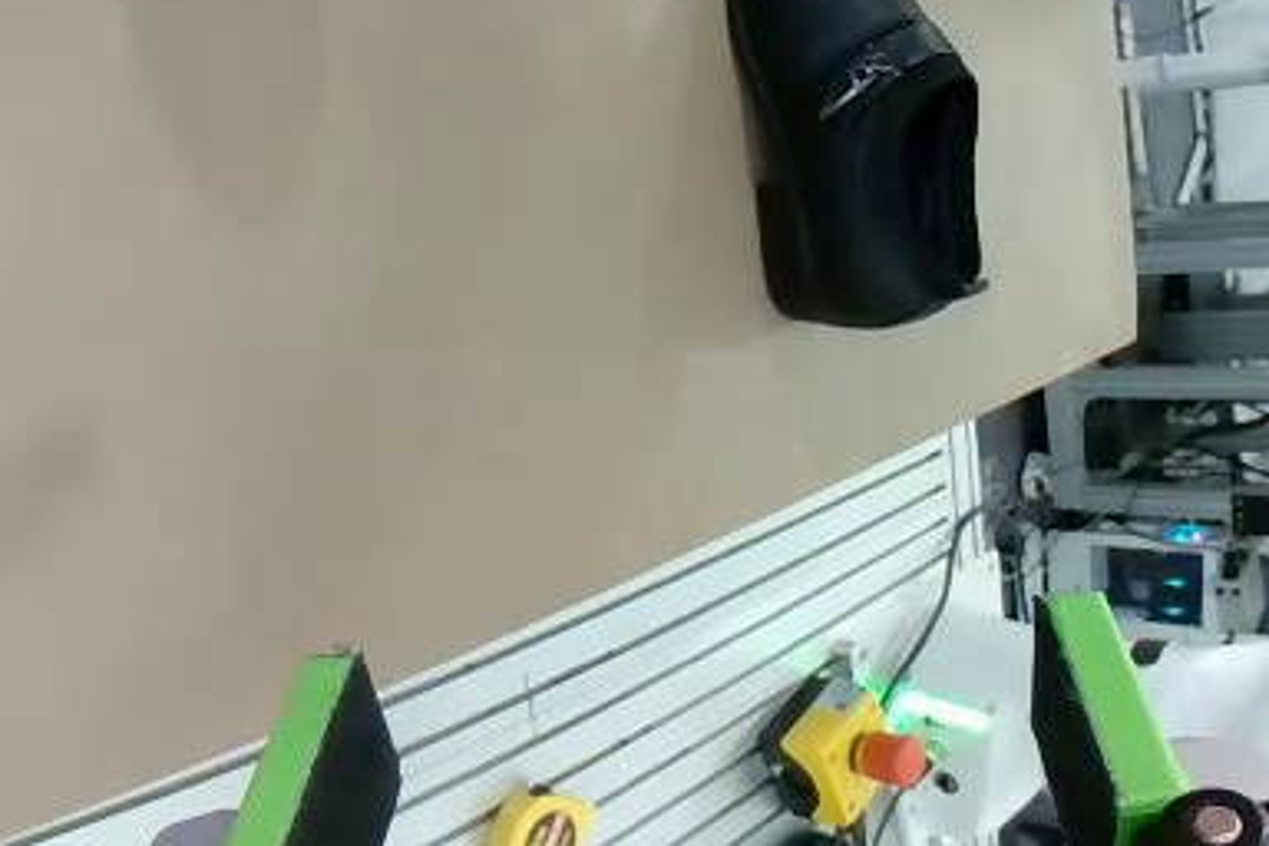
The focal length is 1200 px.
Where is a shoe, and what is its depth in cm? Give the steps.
Position in the image: (860, 94)
Edge pixels: (744, 80), (953, 50)
Apparent size = √((953 − 744)² + (80 − 50)²) = 211 px
True size ≈ 10.4 cm
Distance from the camera = focal length × true size ÷ apparent size = 1200 × 10.4 ÷ 211 = 59.1 cm
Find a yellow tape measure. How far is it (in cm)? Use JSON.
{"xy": [543, 831], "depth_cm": 64.1}
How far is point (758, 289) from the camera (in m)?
0.599
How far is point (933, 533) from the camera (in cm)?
99.8
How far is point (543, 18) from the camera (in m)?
0.490
